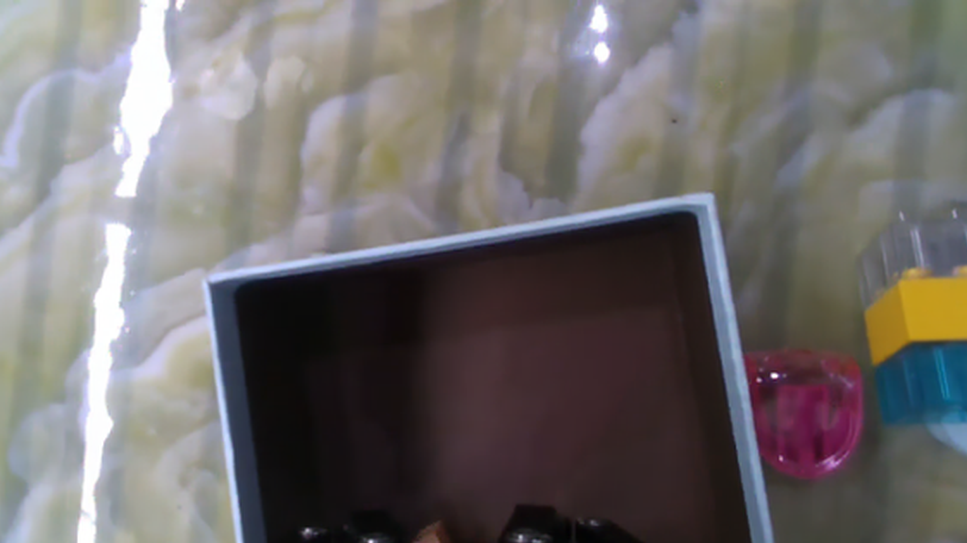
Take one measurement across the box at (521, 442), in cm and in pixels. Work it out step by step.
Actual size ≈ 14.2 cm
Endpoints: (233, 490), (746, 405)
Apparent size = √((746 − 233)² + (490 − 405)²) = 520 px
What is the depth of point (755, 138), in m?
0.277
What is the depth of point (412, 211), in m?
0.291
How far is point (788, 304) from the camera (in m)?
0.274
